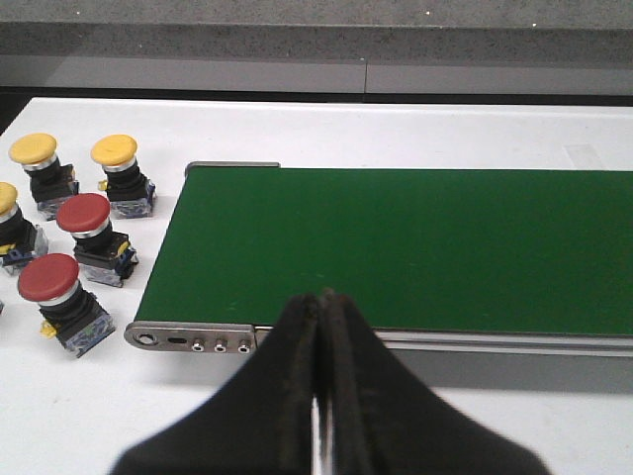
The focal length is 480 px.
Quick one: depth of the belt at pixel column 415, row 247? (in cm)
34.0 cm.
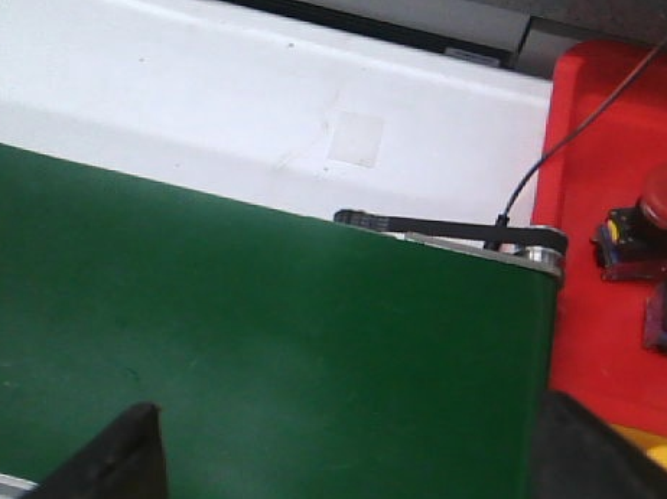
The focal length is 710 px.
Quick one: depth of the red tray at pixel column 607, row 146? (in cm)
46.2 cm.
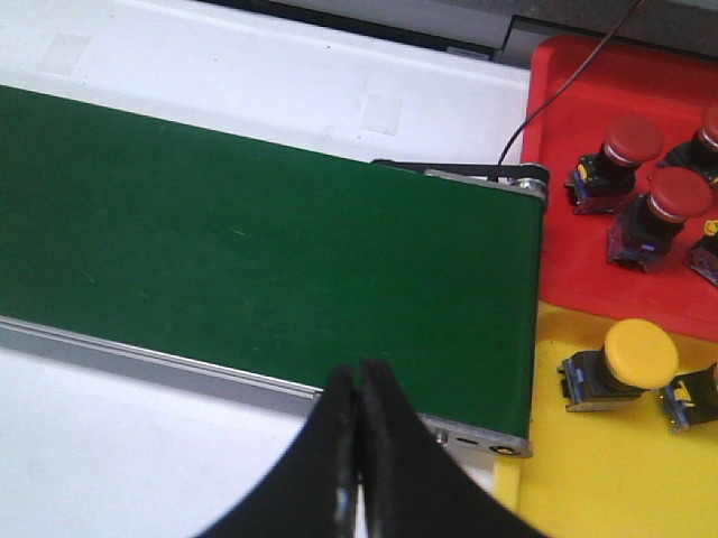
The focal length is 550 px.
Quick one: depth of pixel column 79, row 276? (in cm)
30.7 cm.
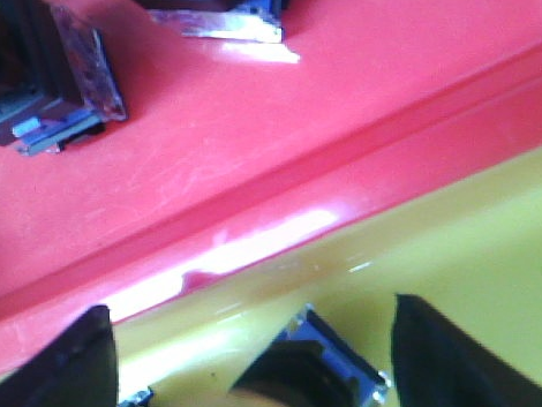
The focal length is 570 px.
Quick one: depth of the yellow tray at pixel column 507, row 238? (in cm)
15.4 cm.
